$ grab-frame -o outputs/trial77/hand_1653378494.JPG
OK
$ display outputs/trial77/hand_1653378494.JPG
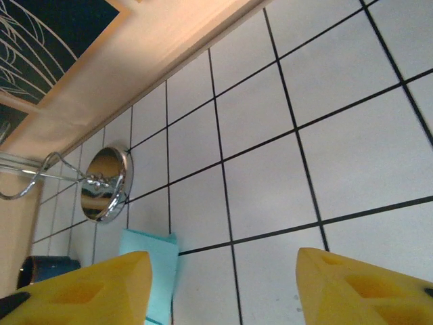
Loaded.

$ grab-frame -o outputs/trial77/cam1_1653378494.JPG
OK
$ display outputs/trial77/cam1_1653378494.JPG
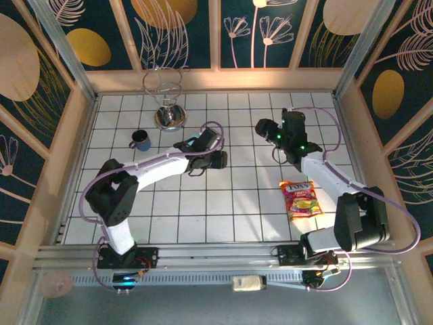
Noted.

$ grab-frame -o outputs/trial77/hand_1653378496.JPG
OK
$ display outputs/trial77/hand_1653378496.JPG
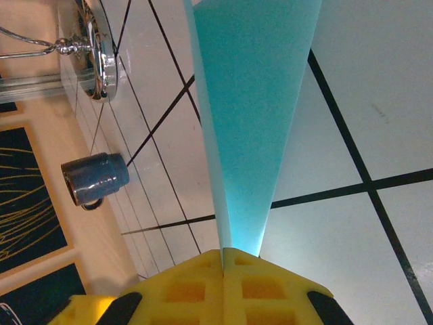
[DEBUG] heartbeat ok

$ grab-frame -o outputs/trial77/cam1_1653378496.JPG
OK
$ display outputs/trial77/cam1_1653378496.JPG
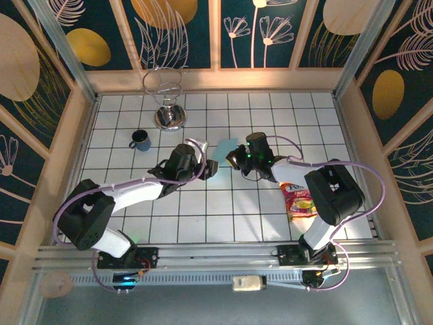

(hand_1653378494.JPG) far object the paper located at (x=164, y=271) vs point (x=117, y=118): point (x=117, y=118)
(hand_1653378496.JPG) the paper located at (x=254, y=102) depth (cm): 14
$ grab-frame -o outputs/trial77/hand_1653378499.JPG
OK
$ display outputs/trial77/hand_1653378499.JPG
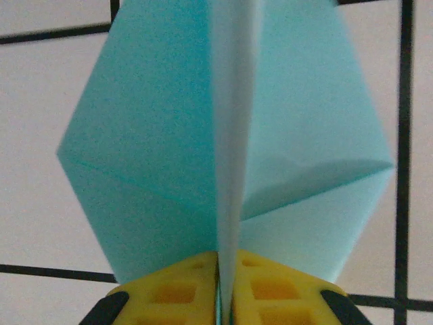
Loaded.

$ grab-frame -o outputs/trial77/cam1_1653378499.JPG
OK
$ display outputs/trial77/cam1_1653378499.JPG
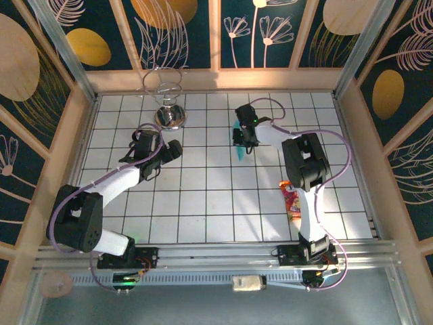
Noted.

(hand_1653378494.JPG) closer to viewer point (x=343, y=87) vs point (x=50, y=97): point (x=343, y=87)
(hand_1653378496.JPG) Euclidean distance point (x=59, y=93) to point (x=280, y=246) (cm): 73
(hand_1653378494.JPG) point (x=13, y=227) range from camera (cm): 70
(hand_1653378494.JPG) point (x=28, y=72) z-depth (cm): 49
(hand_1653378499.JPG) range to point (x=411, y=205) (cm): 9
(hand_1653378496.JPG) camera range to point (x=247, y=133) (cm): 15
